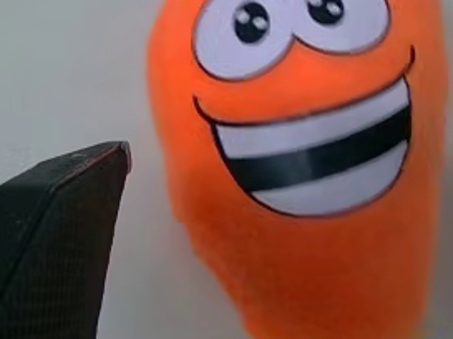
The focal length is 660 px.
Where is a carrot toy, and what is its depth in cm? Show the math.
Location: (299, 57)
Endpoints: (152, 110), (443, 139)
Span in pixels = sqrt((443 - 152)^2 + (139 - 110)^2) = 292 px
Real span: about 5.8 cm
Depth = focal length * real span / span in pixels = 660 * 5.8 / 292 = 13.1 cm
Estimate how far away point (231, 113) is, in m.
0.12
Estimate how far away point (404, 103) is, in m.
0.12
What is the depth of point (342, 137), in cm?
11.9
